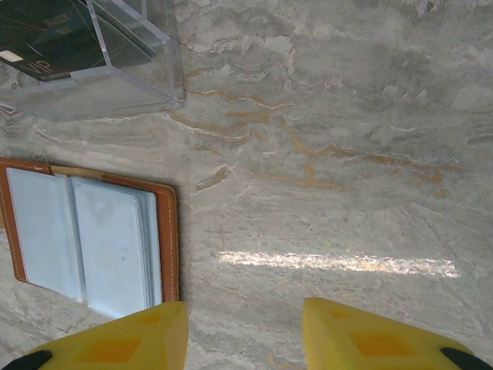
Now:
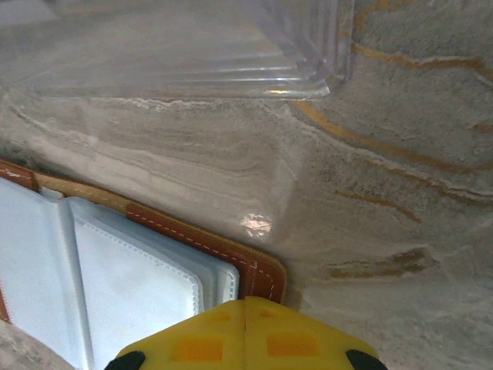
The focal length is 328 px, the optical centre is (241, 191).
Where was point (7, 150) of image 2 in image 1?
[31, 157]
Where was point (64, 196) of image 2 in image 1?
[68, 176]
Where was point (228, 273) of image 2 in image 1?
[151, 196]
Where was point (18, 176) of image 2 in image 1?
[41, 168]
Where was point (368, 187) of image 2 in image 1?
[201, 144]
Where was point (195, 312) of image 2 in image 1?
[137, 220]
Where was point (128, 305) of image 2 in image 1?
[104, 230]
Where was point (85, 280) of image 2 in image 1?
[80, 224]
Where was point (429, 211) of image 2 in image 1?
[222, 149]
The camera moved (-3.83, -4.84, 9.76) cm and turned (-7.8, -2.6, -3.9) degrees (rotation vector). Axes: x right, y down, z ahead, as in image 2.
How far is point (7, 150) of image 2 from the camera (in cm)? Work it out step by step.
Same point in image 1: (31, 157)
Lens distortion: small
Corrected for the turn = (31, 157) rotated by (7.8, 2.6, 3.9) degrees = (51, 99)
Disparity in y = 99 - 150 = -51 px
Pixels from centre = 99 - 191 = -92 px
Depth = (focal length × move down - pixels from centre × move ahead) / disparity = (328 × (-4.84) - (-92) × 9.76) / (-51) = (-1587.52 - (-897.92)) / (-51) = -689.6 / (-51) = 13.5 cm
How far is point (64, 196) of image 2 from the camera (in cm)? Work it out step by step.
Same point in image 1: (68, 176)
Lens distortion: small
Corrected for the turn = (68, 176) rotated by (7.8, 2.6, 3.9) degrees = (87, 120)
Disparity in y = 120 - 196 = -76 px
Pixels from centre = 120 - 191 = -71 px
Depth = (focal length × move down - pixels from centre × move ahead) / disparity = (328 × (-4.84) - (-71) × 9.76) / (-76) = (-1587.52 - (-692.96)) / (-76) = -894.56 / (-76) = 11.8 cm
